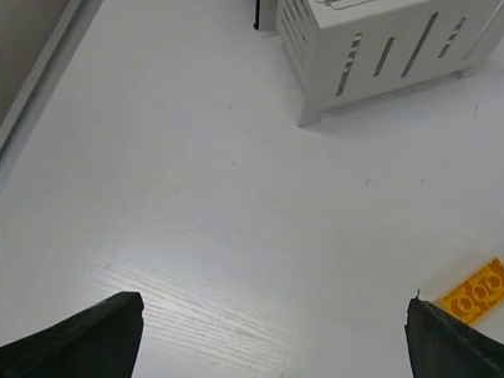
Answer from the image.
is the orange brick left of the jaws
Answer: no
Along the direction of approach, how far does the orange brick lie ahead of the tips?
Answer: 15.0 cm
